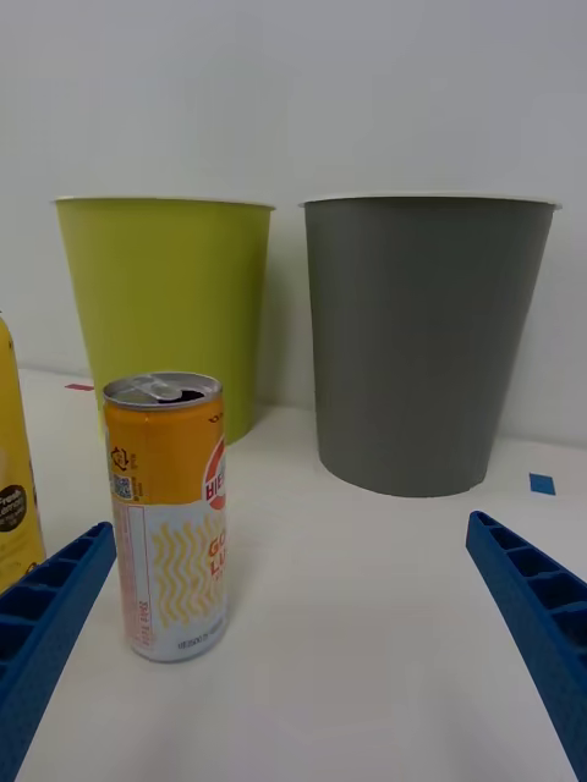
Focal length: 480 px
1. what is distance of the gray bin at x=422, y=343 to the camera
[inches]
13.7 in
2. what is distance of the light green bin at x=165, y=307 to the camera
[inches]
16.0 in
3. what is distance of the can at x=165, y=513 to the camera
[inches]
8.0 in
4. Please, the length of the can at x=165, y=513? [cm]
13.9 cm
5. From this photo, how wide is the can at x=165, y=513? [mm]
49 mm
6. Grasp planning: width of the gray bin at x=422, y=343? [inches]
6.5 in
